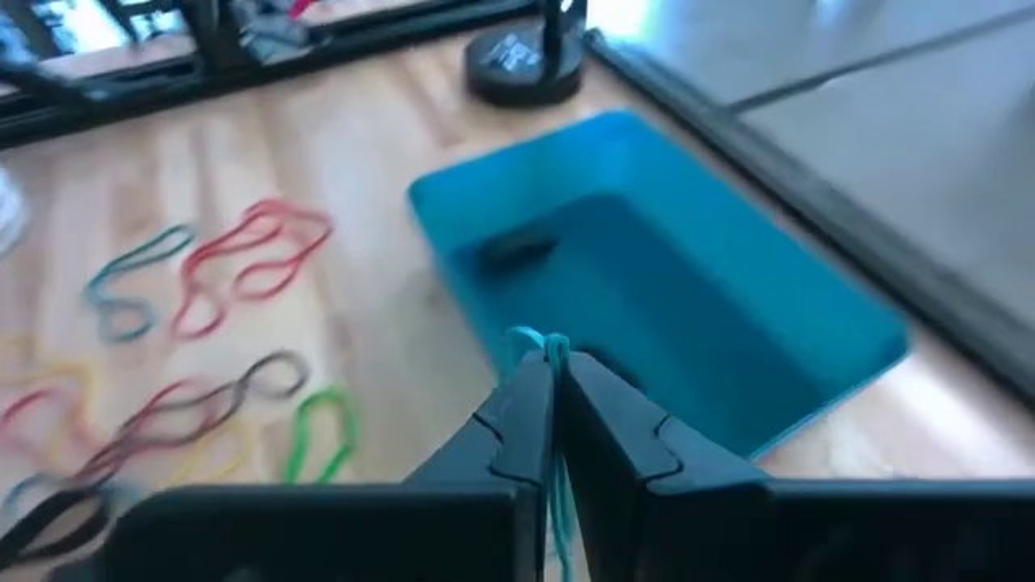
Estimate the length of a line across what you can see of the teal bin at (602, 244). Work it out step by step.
True size ≈ 26.8 cm
Edges: (464, 162), (803, 423)
Apparent size = √((803 - 464)² + (423 - 162)²) = 428 px
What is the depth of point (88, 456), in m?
0.305
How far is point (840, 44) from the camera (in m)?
2.404
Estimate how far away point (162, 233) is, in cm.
42.6
